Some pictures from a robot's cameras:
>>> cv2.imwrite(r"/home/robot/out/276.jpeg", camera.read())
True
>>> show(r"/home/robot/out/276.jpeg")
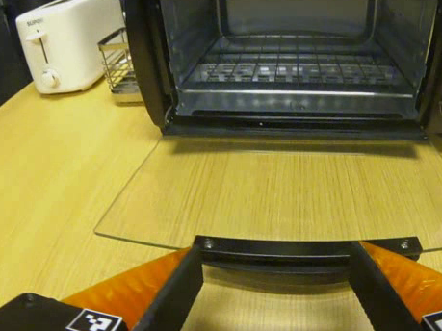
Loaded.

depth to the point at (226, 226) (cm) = 23.1
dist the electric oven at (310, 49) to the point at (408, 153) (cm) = 21.4
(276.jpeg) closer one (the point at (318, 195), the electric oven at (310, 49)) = point at (318, 195)
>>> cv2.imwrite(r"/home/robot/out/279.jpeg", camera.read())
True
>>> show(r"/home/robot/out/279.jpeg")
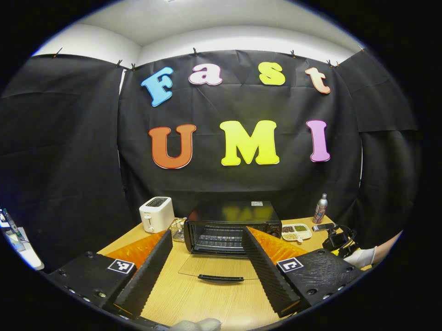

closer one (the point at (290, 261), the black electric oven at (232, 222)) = point at (290, 261)
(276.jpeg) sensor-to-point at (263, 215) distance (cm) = 23.4
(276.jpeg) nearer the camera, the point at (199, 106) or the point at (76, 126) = point at (199, 106)
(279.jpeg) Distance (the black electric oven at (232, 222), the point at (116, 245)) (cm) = 51.1
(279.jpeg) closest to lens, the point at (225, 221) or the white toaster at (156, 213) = point at (225, 221)
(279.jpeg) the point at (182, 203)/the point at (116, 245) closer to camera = point at (116, 245)
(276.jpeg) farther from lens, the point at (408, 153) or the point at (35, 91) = point at (35, 91)
